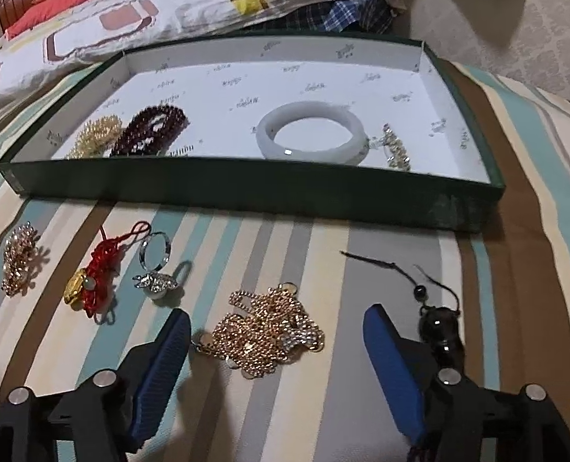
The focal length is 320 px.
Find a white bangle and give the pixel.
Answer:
[312, 132]

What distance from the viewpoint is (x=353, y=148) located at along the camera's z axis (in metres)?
0.186

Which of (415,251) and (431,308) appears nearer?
(431,308)

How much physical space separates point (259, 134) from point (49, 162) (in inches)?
5.46

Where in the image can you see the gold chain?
[265,331]

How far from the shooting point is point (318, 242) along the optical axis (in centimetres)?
15.3

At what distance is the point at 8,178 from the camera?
178 millimetres

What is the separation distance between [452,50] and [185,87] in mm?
799

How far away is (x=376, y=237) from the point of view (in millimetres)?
153

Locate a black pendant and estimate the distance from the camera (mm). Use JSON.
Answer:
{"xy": [443, 333], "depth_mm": 108}

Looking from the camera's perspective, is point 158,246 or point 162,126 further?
point 162,126

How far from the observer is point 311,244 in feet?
0.500

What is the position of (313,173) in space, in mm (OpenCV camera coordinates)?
(12, -25, 137)

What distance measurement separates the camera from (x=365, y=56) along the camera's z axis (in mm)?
275

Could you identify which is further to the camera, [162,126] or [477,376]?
[162,126]

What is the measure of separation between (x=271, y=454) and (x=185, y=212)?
128 millimetres

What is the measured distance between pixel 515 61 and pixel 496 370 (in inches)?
32.17

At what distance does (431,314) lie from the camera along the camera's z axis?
0.372 ft

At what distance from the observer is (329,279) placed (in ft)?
0.460

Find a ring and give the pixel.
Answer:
(156, 250)

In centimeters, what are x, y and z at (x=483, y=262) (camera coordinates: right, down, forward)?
(10.0, 1.5, 13.9)
